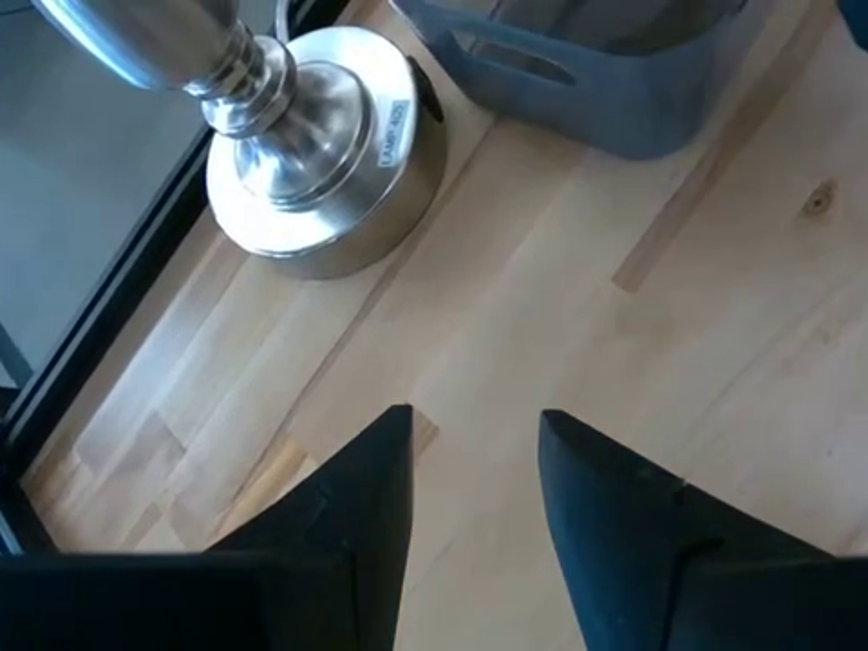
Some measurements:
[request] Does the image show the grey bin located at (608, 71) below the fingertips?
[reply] No.
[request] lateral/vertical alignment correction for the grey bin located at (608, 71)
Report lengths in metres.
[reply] 0.053 meters right and 0.071 meters up.
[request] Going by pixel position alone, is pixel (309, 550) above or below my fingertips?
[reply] Below.
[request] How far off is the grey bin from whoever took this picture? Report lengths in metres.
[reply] Approximately 0.200 meters.
